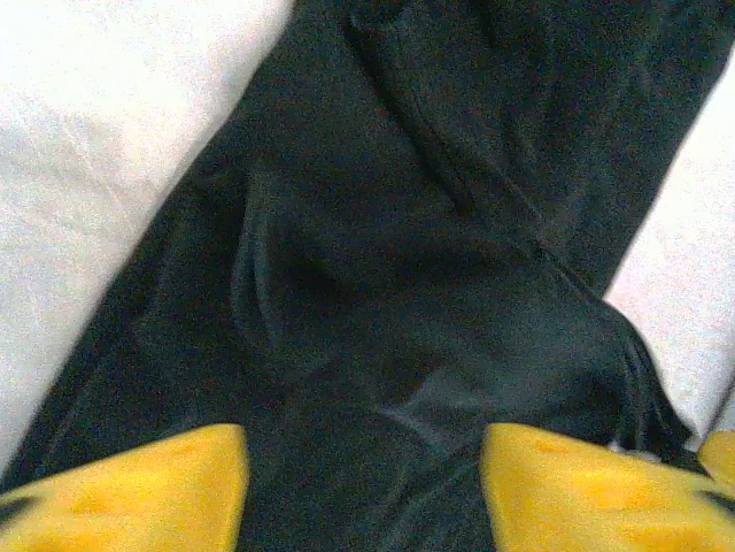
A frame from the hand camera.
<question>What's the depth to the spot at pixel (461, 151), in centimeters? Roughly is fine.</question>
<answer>19 centimeters.</answer>
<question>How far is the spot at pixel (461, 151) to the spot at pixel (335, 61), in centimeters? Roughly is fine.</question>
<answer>7 centimeters.</answer>
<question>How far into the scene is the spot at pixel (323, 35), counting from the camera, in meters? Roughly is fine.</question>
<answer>0.15 meters.</answer>
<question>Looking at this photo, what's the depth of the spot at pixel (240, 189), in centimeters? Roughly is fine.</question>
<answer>15 centimeters.</answer>
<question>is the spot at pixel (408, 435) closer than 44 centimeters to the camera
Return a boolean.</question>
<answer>True</answer>
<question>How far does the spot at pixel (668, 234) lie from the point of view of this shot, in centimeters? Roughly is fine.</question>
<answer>31 centimeters.</answer>
